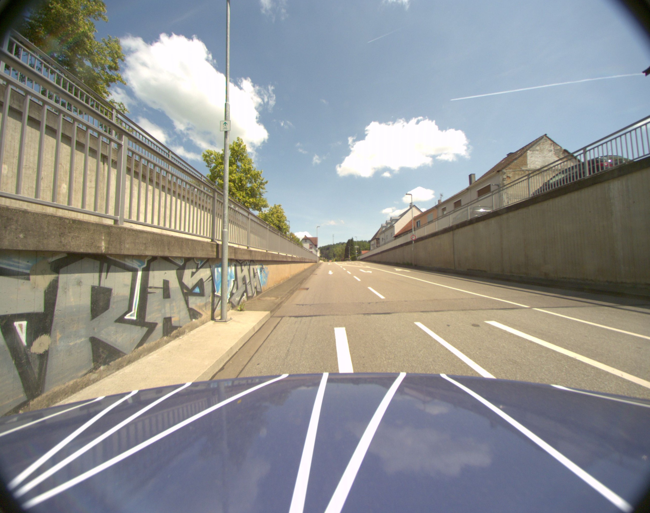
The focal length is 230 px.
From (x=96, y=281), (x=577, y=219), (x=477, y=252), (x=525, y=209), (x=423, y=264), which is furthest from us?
(x=423, y=264)

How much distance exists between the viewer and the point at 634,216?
738cm

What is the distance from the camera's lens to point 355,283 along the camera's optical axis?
1362 cm

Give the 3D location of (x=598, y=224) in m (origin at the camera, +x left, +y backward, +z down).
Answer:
(-10.02, -8.39, -1.29)

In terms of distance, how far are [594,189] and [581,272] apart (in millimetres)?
3130

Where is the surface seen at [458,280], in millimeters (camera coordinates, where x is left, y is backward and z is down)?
(-7508, -12954, 1241)

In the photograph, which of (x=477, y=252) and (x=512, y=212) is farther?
(x=477, y=252)

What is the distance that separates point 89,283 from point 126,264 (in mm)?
416

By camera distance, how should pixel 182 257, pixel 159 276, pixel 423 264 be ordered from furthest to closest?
pixel 423 264
pixel 182 257
pixel 159 276

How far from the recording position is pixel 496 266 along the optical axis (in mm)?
13558

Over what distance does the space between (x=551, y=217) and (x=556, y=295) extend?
421 centimetres

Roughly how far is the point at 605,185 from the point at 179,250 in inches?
529

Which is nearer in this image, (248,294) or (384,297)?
(248,294)

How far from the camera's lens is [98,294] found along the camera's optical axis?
104 inches

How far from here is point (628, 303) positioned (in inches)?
258

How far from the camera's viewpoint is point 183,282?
13.7 feet

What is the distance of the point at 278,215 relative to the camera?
115 feet

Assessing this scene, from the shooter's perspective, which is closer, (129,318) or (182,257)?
(129,318)

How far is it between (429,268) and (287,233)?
143 ft

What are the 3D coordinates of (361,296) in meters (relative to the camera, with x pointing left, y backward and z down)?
(-1.47, -9.46, 1.54)

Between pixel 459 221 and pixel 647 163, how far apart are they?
34.1ft

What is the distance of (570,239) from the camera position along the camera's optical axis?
9386mm

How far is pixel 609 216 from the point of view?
807cm
